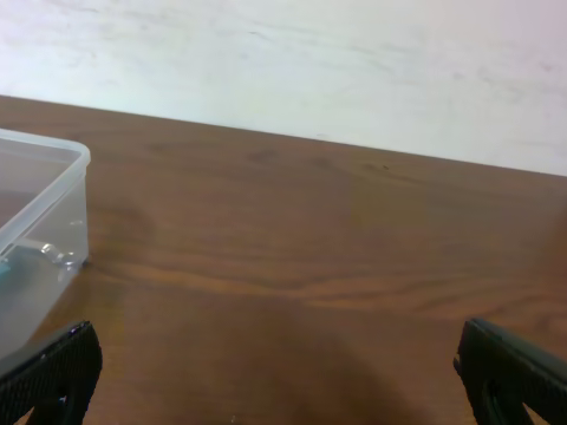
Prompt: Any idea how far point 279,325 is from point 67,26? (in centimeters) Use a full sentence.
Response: The vector from point 279,325 to point 67,26 has a length of 48.8 centimeters.

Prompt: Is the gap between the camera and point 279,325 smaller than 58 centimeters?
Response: yes

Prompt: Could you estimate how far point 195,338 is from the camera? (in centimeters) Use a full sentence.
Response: Point 195,338 has a depth from the camera of 27.3 centimeters.

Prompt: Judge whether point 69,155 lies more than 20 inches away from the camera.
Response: no

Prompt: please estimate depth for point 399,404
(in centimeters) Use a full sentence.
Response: Point 399,404 sits 25.8 centimeters from the camera.

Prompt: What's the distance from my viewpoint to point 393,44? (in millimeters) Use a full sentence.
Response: From the viewpoint of this photo, point 393,44 is 518 millimeters away.

